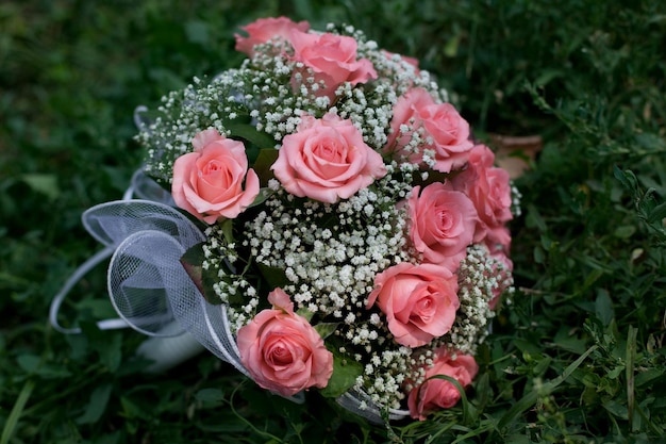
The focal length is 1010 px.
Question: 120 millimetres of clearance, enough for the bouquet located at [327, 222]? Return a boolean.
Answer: False

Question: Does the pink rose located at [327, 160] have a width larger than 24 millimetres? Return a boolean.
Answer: True

